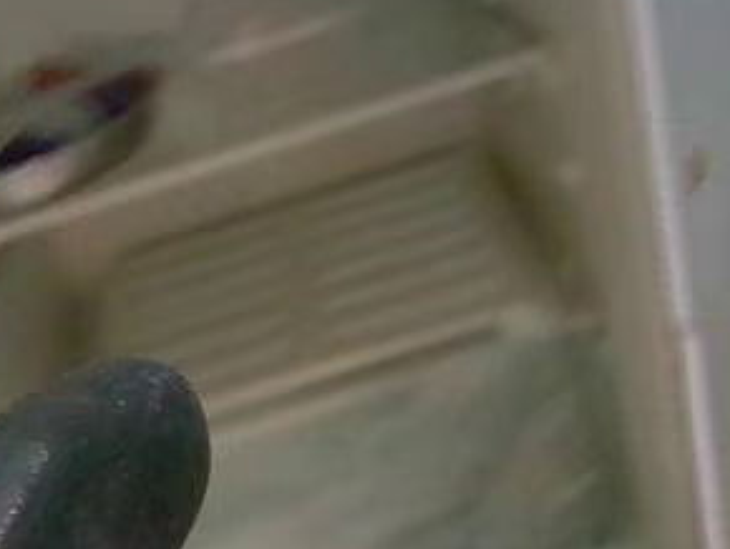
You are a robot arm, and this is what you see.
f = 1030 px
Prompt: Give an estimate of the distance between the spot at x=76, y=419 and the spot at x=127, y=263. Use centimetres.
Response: 74.3 centimetres

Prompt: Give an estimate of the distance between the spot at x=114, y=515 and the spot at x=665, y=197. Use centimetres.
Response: 30.2 centimetres

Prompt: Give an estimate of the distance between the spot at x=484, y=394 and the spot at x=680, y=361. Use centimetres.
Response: 28.2 centimetres

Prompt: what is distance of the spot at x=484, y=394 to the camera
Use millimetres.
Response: 667 millimetres

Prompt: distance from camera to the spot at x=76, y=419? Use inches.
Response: 3.2 inches

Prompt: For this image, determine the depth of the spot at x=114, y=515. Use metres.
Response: 0.081 metres

